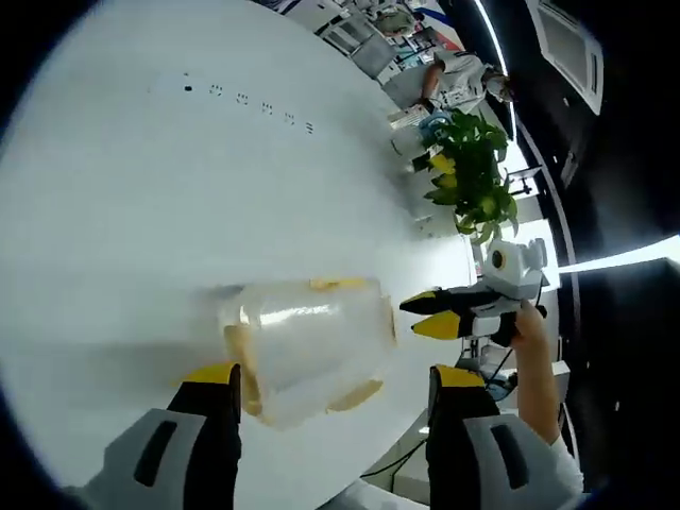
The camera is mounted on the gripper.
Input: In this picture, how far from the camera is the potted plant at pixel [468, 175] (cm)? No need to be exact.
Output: 42 centimetres.
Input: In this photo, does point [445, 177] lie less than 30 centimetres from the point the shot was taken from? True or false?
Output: False.
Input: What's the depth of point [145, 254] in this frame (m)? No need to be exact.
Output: 0.13 metres.
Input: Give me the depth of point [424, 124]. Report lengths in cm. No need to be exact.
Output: 54 centimetres.
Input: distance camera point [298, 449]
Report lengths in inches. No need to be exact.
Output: 8 inches.
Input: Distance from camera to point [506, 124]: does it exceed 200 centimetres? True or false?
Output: True.
